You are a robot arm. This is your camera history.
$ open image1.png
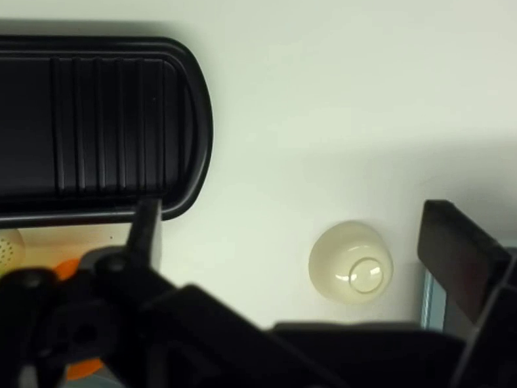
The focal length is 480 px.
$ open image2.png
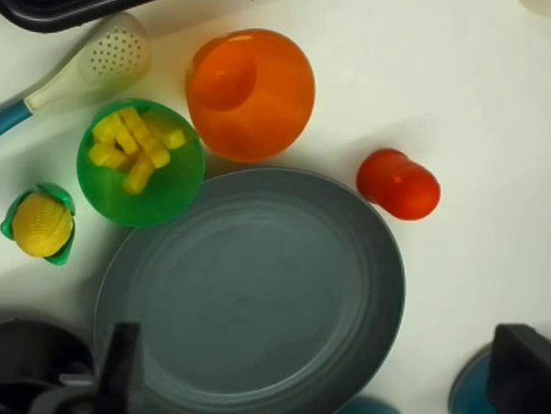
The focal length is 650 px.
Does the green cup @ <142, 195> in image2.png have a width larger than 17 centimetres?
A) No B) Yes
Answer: A
